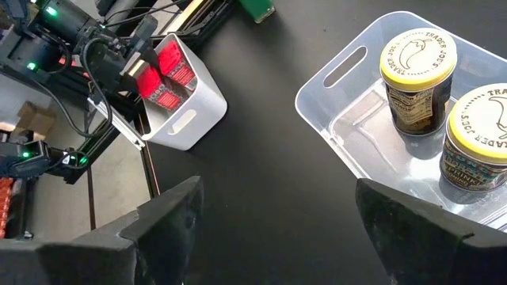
> need to line up on the jar at (420, 55), how much each way
(A) 0.11 m left; 0.05 m up (B) 0.11 m right; 0.05 m down (C) 0.11 m left; 0.05 m down (D) 0.11 m right; 0.05 m up
(D)
> What distance separates the small white plastic bin at (180, 127) from the camera?
(A) 0.41 m (B) 0.27 m
(A)
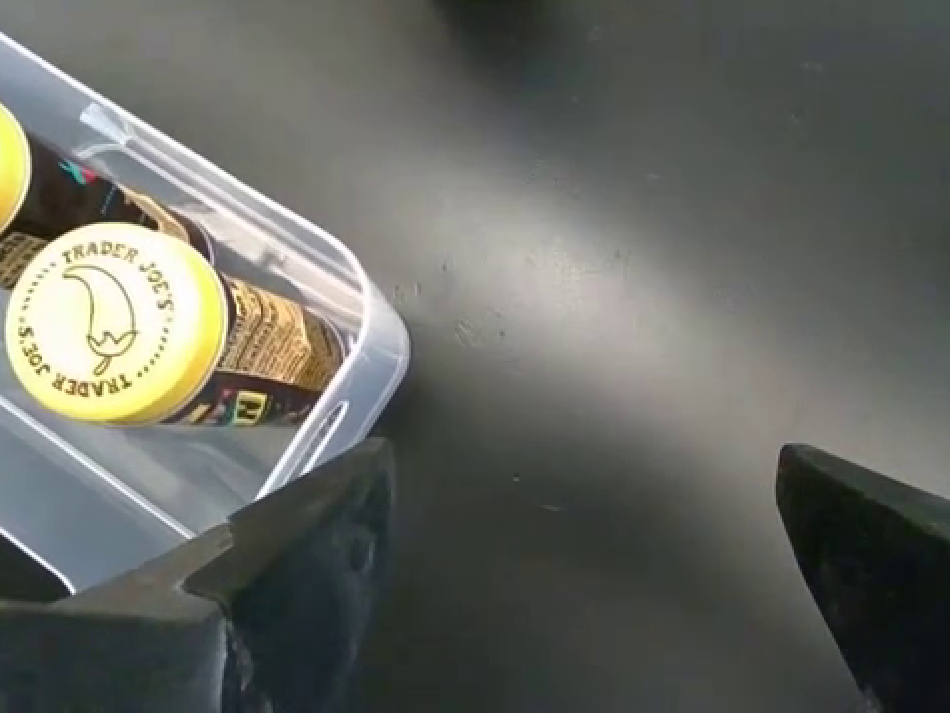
> need to line up on the small white plastic bin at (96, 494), how much each way
(A) 0.18 m right; 0.08 m down (B) 0.18 m left; 0.08 m up (C) 0.18 m right; 0.08 m up (D) 0.18 m left; 0.08 m down
(D)
> What distance separates the small white plastic bin from the camera?
(A) 0.26 m (B) 0.14 m (C) 0.08 m
(A)
